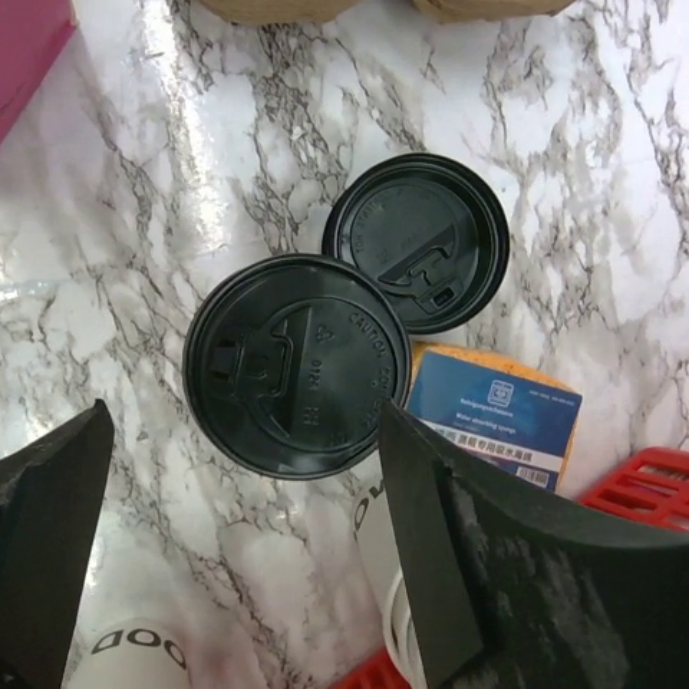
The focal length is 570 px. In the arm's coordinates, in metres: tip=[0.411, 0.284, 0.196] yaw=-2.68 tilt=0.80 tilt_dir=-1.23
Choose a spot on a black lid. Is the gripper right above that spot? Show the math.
Black lid: at (296, 350)
Where the gripper would land: (229, 387)
Error right in the image ≈ 0.025 m
Error up in the image ≈ 0.013 m
Image right, in the arm's axes = (cos(yaw), sin(yaw)) = (cos(-2.68), sin(-2.68)) = (-0.895, -0.445)
Image up, in the arm's axes = (-sin(yaw), cos(yaw)) = (0.445, -0.895)
Move = error right × image right + error up × image up = 0.025 × (-0.895, -0.445) + 0.013 × (0.445, -0.895) = (-0.017, -0.023) m
Target = tip + move = (0.411, 0.284) + (-0.017, -0.023) = (0.394, 0.261) m
Distance to move = √((-0.017)² + (-0.023)²) = 0.029 m
Lined up (within 0.02 m)? 0.029 ≥ 0.02, so no
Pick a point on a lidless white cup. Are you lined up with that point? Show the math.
Lidless white cup: at (137, 656)
Where the gripper would land: (229, 387)
Error right in the image ≈ -0.047 m
Error up in the image ≈ -0.155 m
Image right, in the arm's axes = (cos(yaw), sin(yaw)) = (cos(-2.68), sin(-2.68)) = (-0.895, -0.445)
Image up, in the arm's axes = (-sin(yaw), cos(yaw)) = (0.445, -0.895)
Move = error right × image right + error up × image up = -0.047 × (-0.895, -0.445) + (-0.155) × (0.445, -0.895) = (-0.027, 0.160) m
Target = tip + move = (0.411, 0.284) + (-0.027, 0.160) = (0.384, 0.444) m
Distance to move = √((-0.027)² + 0.160²) = 0.162 m
Lined up (within 0.02 m)? 0.162 ≥ 0.02, so no
